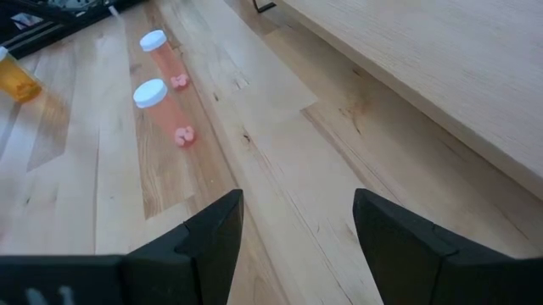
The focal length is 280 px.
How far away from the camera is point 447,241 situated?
2.53 inches

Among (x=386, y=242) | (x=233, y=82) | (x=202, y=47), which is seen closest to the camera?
(x=386, y=242)

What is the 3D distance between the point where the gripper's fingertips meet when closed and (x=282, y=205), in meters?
0.087

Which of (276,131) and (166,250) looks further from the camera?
(276,131)

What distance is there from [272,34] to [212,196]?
23.0 cm

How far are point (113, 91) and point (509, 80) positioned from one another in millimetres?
414

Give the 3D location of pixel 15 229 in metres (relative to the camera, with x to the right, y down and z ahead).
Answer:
(-0.242, 0.071, 0.254)

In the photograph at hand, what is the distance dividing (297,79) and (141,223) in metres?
0.193

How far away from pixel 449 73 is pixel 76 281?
0.195 metres

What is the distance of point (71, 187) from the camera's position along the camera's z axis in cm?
26.9

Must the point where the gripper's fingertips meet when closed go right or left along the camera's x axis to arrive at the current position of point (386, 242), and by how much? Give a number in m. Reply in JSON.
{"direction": "right", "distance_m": 0.022}

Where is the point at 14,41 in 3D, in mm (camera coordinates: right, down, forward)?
(-536, -228, 561)

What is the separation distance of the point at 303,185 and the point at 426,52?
0.398ft

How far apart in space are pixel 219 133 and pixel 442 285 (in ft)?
0.736

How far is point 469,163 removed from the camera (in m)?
0.175

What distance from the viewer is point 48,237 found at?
0.774 ft

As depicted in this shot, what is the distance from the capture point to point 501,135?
134 mm

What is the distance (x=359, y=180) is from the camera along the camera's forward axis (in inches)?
7.46

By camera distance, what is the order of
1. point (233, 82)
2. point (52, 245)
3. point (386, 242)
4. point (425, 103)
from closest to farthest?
point (386, 242) < point (425, 103) < point (52, 245) < point (233, 82)

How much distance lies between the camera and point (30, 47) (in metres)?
0.566

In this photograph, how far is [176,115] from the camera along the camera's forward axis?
9.64 inches

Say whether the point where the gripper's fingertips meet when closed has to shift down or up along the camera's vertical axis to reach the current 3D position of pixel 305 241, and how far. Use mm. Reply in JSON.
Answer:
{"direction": "down", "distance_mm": 37}

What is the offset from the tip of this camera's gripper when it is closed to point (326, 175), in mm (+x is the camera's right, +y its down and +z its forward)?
(26, -2, 90)

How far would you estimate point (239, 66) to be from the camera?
32.1 centimetres

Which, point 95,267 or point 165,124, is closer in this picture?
point 95,267

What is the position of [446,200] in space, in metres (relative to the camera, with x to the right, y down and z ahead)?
(0.103, 0.029, 0.165)

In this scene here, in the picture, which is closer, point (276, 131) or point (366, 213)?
point (366, 213)
